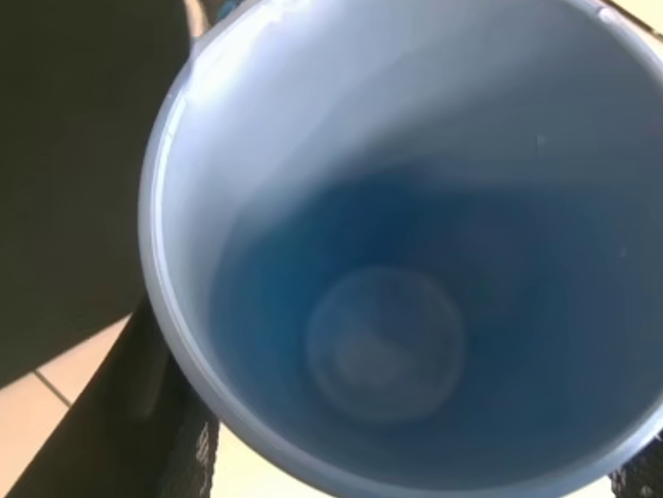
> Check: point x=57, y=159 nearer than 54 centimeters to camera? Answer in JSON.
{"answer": true}
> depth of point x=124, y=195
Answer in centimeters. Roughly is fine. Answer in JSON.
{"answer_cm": 40}
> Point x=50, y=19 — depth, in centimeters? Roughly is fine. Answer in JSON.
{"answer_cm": 26}
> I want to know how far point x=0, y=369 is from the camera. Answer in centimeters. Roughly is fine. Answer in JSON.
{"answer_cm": 42}
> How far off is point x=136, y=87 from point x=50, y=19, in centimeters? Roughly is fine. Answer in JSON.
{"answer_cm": 8}
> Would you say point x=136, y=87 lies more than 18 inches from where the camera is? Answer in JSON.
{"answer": false}
